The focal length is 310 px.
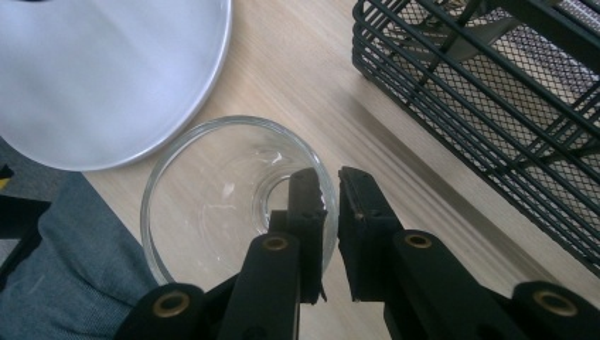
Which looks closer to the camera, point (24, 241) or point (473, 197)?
point (473, 197)

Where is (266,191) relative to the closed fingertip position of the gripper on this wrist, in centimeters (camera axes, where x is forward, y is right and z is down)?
(8.7, -3.0, 0.5)

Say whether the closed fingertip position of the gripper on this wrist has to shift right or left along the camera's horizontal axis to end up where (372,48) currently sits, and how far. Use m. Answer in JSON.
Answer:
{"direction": "right", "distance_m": 0.026}

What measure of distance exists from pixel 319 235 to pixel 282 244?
11mm

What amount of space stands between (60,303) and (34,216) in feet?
0.54

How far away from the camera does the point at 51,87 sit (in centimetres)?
22.5

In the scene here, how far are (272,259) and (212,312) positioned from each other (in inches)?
0.62

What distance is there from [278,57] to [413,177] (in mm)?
120

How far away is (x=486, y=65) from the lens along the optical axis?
0.606ft

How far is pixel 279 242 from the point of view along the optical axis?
0.07 metres

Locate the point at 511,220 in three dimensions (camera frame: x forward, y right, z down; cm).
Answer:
(17.9, 12.4, 2.9)

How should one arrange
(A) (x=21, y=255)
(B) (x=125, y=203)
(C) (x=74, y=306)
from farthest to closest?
(A) (x=21, y=255)
(C) (x=74, y=306)
(B) (x=125, y=203)

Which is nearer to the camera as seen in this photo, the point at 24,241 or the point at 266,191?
the point at 266,191

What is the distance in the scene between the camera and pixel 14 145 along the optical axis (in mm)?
218

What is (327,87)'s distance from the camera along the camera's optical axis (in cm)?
20.3

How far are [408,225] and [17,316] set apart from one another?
314mm

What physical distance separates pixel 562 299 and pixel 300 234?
53 mm

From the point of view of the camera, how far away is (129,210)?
0.711 feet

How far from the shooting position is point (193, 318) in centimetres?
5.3

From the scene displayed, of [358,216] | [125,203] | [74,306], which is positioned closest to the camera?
[358,216]

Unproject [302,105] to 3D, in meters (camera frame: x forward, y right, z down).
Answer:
(0.205, 0.002, -0.044)

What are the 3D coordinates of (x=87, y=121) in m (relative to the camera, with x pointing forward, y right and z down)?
(0.217, -0.151, -0.036)

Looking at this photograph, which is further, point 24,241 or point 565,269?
point 24,241

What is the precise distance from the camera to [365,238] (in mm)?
77

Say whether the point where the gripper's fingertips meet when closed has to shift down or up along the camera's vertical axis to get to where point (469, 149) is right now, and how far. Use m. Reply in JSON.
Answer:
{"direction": "up", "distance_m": 0.019}

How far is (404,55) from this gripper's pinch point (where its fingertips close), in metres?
0.07

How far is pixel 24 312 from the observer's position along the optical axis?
248 millimetres
